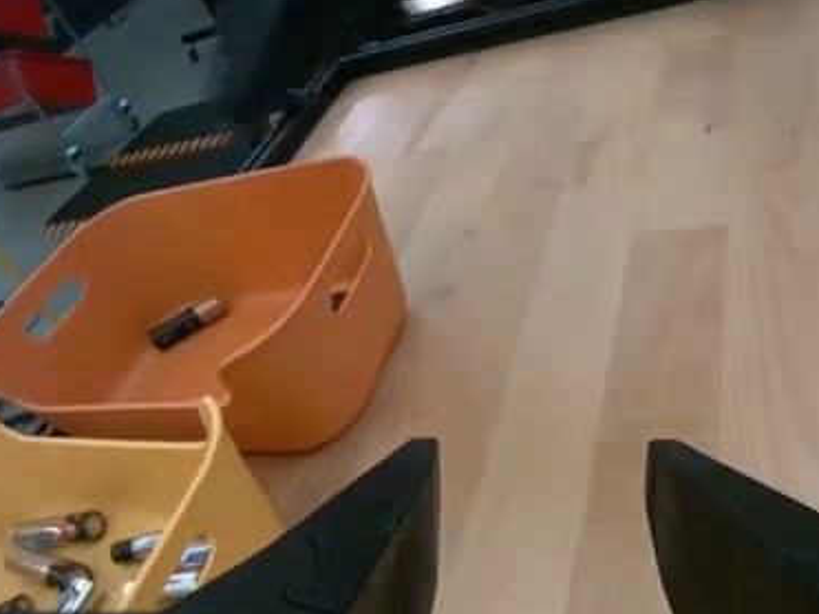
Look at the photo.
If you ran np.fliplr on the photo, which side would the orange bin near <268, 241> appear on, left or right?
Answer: right
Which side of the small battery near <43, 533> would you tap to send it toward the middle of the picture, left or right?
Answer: left
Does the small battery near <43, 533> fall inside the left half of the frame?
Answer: yes
